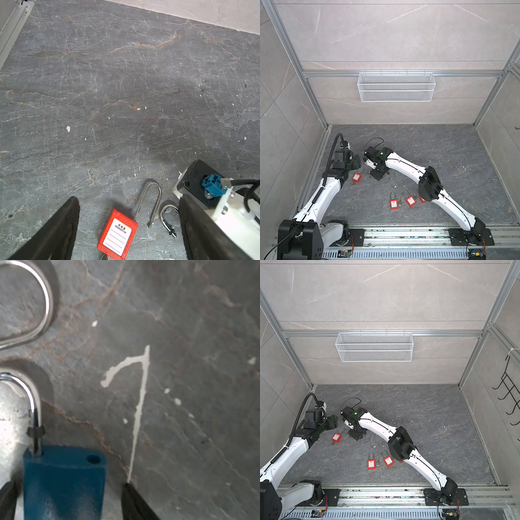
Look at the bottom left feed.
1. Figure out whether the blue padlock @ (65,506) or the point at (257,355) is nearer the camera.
the blue padlock @ (65,506)
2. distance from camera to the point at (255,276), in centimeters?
about 9.2cm
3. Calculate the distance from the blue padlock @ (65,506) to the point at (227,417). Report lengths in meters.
about 0.085m
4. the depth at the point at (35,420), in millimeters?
about 72mm
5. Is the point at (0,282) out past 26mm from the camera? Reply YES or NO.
YES
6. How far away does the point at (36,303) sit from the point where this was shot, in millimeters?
about 68mm
